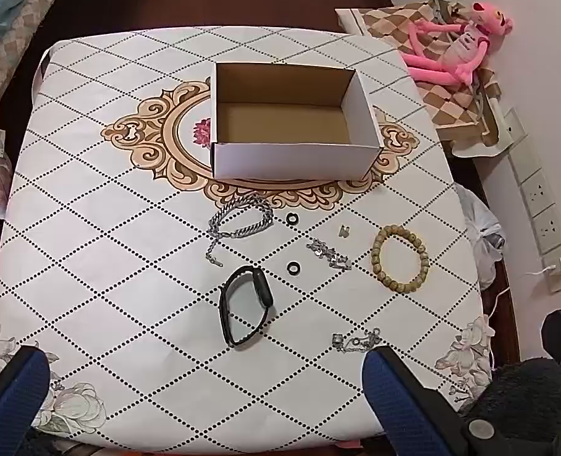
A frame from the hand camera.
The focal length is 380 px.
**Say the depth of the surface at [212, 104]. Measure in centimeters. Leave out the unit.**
38.2

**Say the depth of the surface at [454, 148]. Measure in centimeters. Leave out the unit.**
85.3

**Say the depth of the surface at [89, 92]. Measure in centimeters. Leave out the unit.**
45.4

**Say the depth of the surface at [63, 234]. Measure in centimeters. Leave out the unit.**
37.0

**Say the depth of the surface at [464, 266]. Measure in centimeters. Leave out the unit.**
43.9

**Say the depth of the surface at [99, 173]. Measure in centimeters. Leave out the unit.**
40.7

